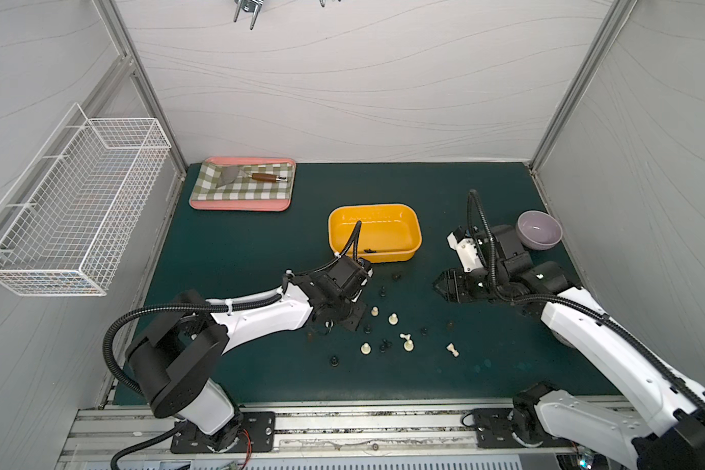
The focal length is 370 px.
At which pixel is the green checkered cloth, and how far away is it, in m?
(243, 186), 1.173 m
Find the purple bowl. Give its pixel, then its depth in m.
(536, 230), 1.049 m
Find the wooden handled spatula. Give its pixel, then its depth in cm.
(228, 173), 120.7 cm
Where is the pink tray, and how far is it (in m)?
(222, 205), 1.129 m
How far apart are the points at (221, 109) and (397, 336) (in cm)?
77.6
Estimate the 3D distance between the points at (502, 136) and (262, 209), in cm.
78.8
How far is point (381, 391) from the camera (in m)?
0.803
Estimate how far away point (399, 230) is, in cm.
106.7
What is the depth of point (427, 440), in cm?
74.4
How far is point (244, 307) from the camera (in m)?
0.520
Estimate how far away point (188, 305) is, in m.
0.471
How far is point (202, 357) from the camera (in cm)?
43.4
